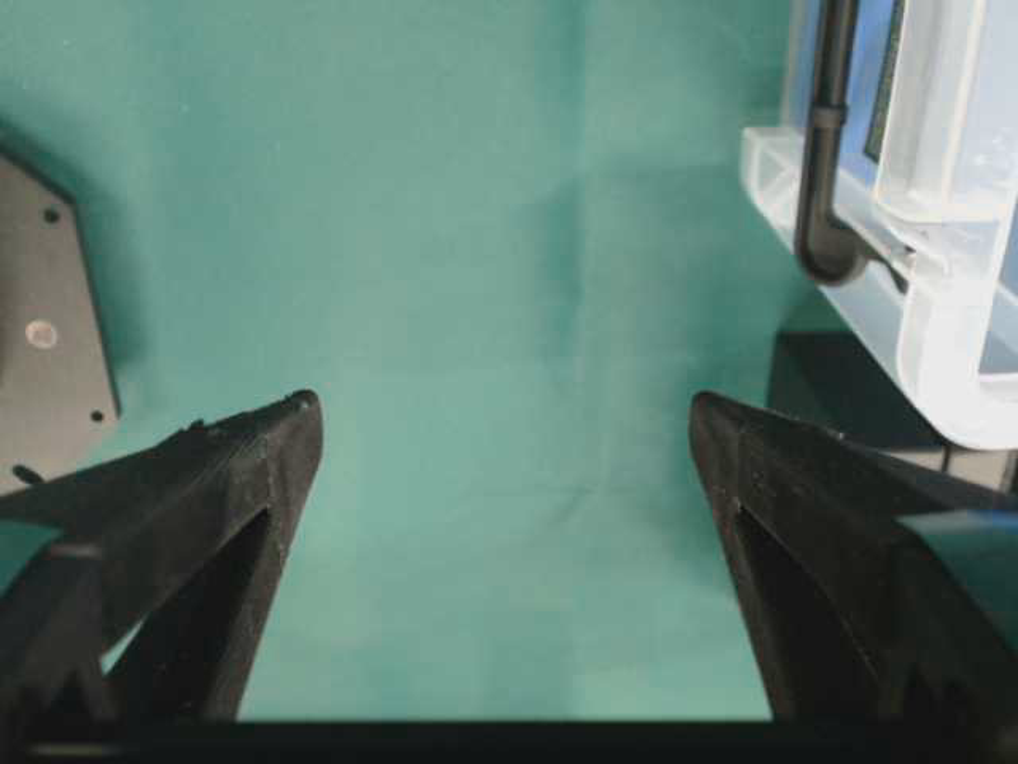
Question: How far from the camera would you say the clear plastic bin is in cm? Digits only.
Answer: 21.0

